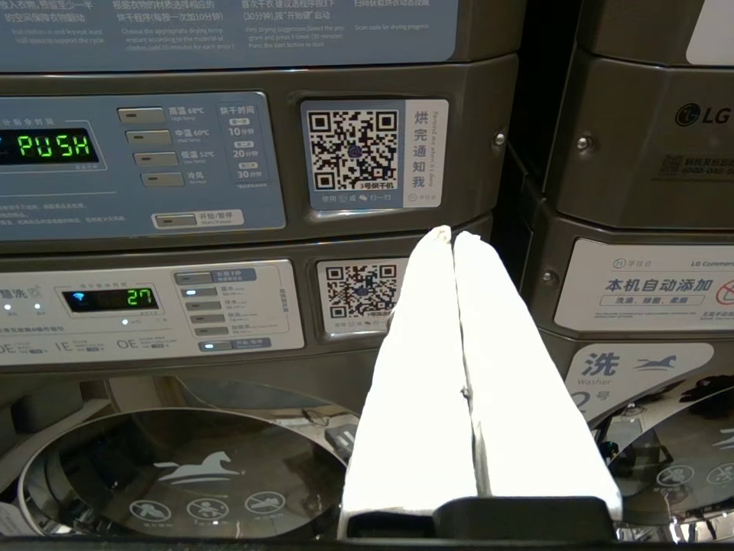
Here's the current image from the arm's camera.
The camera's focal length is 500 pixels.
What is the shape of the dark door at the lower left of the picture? Round
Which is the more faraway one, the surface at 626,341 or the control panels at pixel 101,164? The surface at 626,341
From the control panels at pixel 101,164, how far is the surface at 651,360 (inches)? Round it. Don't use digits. Twenty-one inches
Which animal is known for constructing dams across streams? The beaver
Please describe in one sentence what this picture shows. The picture shows a pair of white gripper fingers in front of stacked commercial laundry machines with control panels, lit displays and QR code labels.
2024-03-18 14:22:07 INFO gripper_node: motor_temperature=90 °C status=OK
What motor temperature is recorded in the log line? The recorded motor temperature is 90 °C.
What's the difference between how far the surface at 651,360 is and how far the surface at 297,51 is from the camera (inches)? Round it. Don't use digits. Eight inches
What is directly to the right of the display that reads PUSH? A column of buttons
